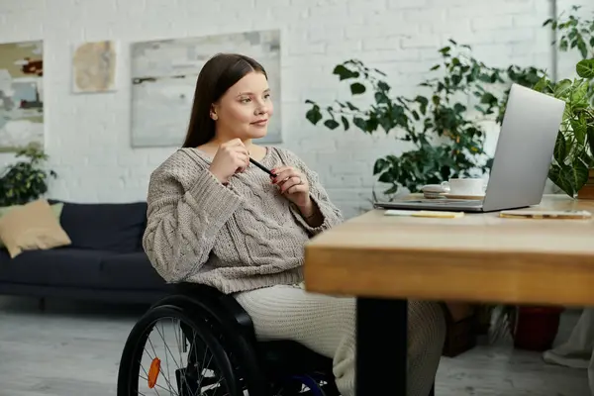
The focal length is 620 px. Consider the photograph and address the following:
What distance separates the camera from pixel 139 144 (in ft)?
13.9

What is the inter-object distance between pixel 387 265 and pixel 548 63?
3355 mm

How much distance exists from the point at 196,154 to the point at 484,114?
2.16 m

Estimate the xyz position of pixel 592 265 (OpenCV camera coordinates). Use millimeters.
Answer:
(235, 54, 493)

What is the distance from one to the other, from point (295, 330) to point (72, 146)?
3.58m

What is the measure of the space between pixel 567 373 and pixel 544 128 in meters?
1.65

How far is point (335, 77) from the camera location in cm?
384

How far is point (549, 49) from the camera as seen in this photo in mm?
3498

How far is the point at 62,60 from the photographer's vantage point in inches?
174

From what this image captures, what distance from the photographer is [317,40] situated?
388 centimetres

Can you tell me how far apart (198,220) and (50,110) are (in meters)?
3.56

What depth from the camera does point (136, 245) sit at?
396 centimetres

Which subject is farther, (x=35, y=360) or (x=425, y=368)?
(x=35, y=360)

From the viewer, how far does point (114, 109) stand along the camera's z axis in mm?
4312

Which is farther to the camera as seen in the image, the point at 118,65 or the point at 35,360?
the point at 118,65

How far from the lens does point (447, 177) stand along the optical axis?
314 cm

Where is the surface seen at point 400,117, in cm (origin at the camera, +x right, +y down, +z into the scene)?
(53, -41, 319)

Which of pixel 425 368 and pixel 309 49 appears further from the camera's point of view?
pixel 309 49

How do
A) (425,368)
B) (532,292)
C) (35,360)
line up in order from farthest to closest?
(35,360), (425,368), (532,292)

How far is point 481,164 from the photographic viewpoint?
347 cm

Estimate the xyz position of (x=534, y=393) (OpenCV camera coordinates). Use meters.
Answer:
(0.87, 0.72, 2.28)

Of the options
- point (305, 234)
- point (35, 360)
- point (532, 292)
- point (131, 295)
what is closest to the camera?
point (532, 292)

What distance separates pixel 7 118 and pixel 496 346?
3660 mm
